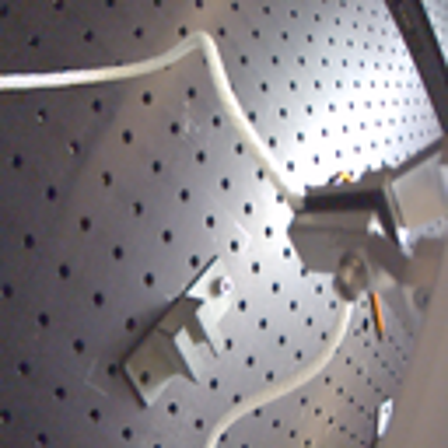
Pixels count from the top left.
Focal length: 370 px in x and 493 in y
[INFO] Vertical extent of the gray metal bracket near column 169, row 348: 0.029 metres.
